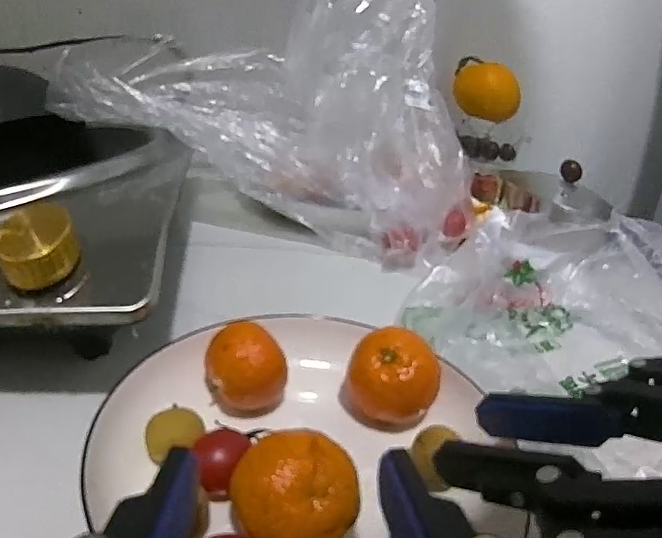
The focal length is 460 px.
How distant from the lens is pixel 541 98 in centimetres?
72.8

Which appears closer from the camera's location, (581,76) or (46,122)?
(46,122)

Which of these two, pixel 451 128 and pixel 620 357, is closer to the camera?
pixel 620 357

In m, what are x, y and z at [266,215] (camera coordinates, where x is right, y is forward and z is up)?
(-0.064, 0.457, 0.055)

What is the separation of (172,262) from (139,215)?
12.7 cm

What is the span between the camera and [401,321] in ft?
0.979

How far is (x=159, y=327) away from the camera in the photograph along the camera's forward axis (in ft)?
0.884

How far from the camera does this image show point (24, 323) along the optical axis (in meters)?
0.166

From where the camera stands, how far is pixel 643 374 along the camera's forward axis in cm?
13.9

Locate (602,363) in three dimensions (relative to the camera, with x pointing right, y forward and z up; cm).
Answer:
(21.1, 30.0, -6.3)

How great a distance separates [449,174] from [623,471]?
0.983 ft

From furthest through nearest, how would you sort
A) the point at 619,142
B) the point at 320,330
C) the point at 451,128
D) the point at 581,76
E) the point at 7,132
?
the point at 619,142 → the point at 581,76 → the point at 451,128 → the point at 7,132 → the point at 320,330

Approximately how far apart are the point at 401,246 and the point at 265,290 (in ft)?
0.424

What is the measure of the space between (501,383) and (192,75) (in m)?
0.400

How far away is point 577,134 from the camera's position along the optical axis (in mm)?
782

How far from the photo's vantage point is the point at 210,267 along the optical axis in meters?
0.348

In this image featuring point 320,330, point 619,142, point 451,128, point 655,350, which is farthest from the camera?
point 619,142

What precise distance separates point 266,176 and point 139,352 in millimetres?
203

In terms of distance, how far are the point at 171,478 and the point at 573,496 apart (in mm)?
100

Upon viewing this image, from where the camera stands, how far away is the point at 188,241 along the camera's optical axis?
0.389 m

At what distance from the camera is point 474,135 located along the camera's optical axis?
61.8 cm

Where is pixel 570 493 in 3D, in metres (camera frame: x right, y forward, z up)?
(0.064, 0.095, -0.054)

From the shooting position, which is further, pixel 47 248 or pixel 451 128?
pixel 451 128
